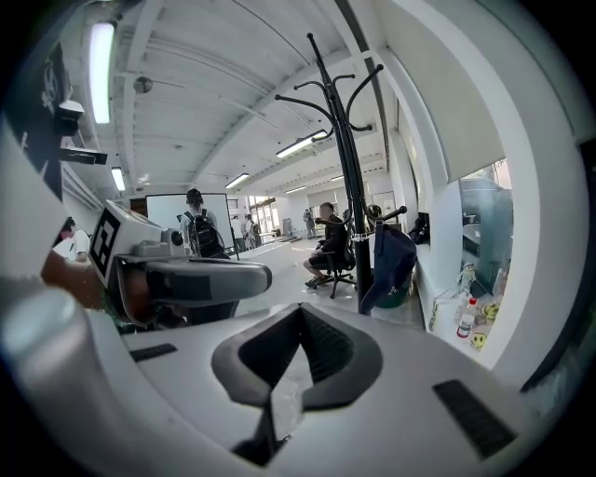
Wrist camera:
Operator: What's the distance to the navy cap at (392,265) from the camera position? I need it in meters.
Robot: 0.33
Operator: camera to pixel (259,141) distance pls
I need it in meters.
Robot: 2.65
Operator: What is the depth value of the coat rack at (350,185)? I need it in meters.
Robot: 0.43
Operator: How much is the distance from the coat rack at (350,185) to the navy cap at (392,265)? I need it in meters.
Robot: 0.27
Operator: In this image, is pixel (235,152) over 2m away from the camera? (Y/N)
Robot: Y.
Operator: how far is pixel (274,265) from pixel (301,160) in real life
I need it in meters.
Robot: 2.75
